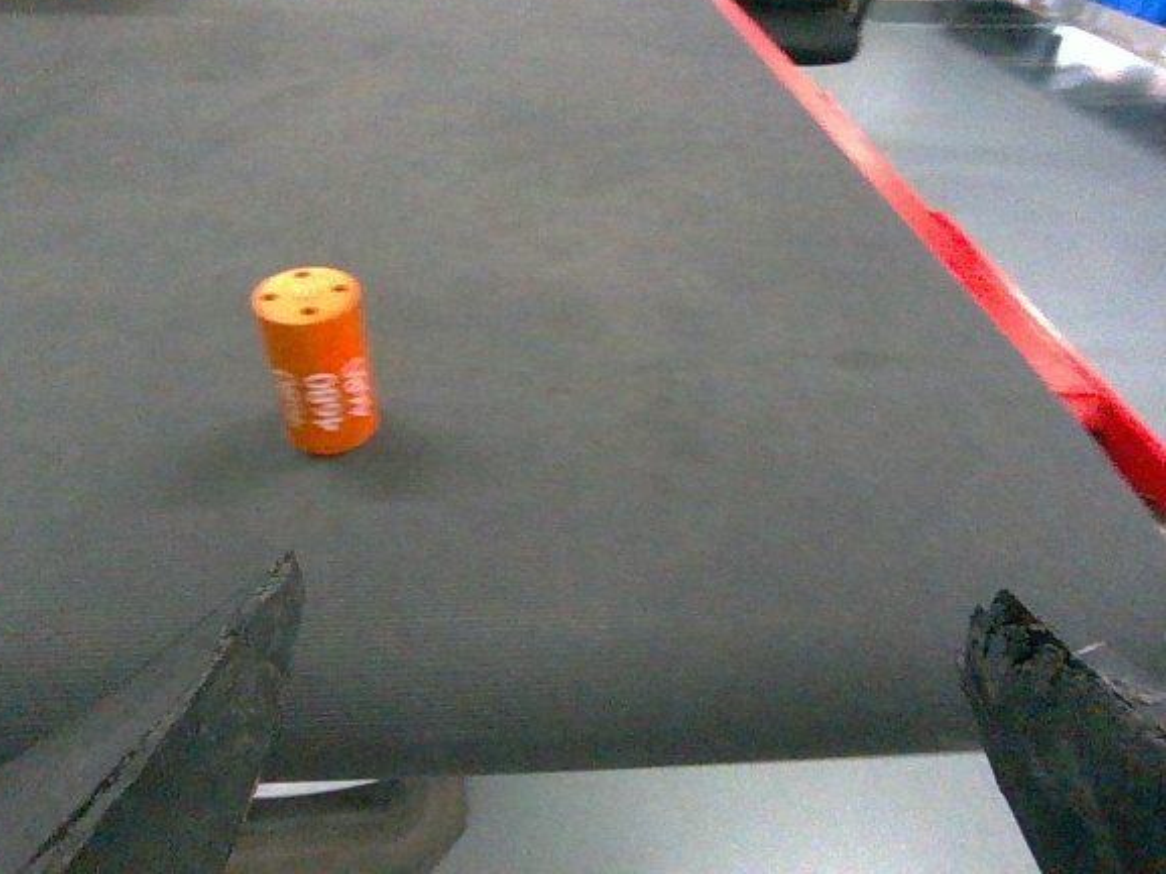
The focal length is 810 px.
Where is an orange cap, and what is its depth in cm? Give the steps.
Position in the image: (307, 307)
Endpoints: (298, 269), (347, 448)
Size in the image = √((347 - 298)² + (448 - 269)²) = 186 px
Real size ≈ 8.8 cm
Depth = focal length × real size / size in the image = 810 × 8.8 / 186 = 38.3 cm
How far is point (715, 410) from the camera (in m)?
0.432
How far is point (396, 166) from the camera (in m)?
0.667
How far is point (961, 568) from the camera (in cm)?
35.9
